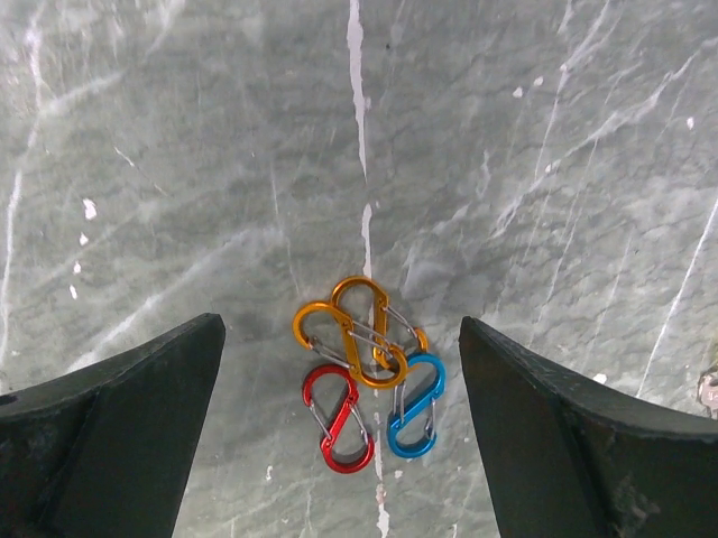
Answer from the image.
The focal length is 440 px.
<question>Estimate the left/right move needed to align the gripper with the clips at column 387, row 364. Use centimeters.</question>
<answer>Close to 1.1 cm to the right.</answer>
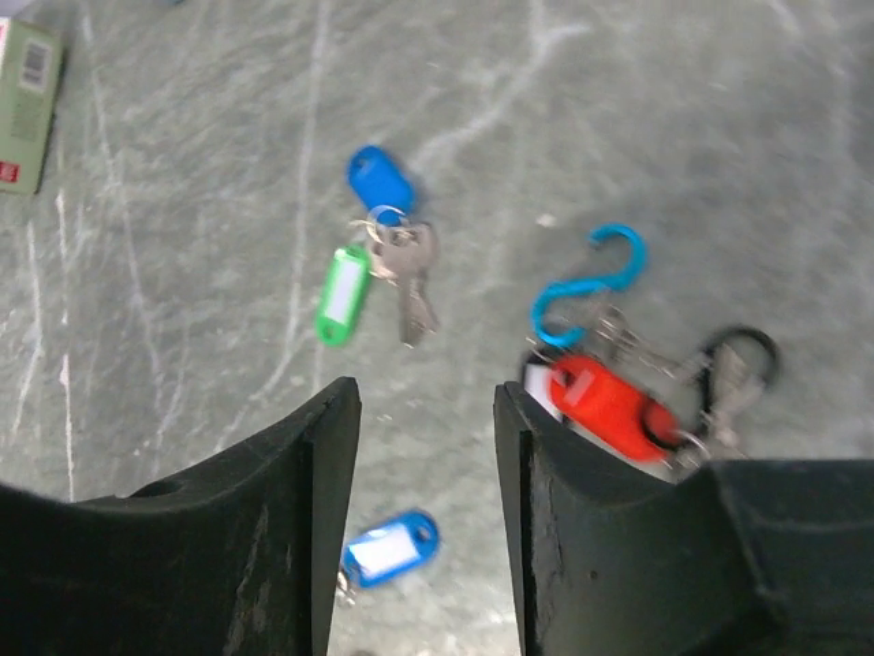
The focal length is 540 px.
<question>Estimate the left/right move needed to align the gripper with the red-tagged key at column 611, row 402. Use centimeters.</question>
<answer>Close to 6.1 cm to the right.</answer>
